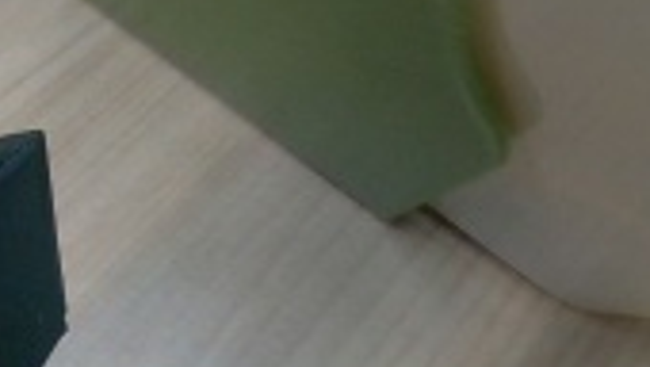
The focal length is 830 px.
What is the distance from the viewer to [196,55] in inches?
7.87

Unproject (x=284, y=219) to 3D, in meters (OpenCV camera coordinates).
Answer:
(-0.009, 0.008, 0.199)

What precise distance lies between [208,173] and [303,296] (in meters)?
0.041

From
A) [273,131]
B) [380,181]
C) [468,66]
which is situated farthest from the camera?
[273,131]

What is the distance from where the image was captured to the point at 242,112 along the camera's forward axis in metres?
0.208

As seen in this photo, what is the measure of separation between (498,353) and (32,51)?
0.486 feet

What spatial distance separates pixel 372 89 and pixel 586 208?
4.0cm

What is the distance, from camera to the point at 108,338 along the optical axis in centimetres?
19.1

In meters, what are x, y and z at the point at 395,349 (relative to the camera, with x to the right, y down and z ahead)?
(0.016, 0.036, 0.181)

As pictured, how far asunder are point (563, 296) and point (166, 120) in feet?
0.353

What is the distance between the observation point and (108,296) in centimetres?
19.6

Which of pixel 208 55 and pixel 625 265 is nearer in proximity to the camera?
pixel 625 265

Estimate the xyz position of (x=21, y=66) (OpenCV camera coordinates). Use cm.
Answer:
(-8.2, -3.2, 22.9)

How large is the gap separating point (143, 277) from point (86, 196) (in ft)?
0.090

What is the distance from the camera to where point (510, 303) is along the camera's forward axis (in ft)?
0.598

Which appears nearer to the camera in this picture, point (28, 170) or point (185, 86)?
point (28, 170)

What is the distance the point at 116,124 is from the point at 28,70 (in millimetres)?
33

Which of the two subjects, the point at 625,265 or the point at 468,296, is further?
the point at 468,296

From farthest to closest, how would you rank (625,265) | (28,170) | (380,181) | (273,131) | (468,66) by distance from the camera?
(273,131) > (380,181) > (625,265) > (468,66) > (28,170)

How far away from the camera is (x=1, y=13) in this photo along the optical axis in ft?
0.783

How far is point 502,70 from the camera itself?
11.4cm

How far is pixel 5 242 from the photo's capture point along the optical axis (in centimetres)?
8.0

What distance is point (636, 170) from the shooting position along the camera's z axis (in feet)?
0.324
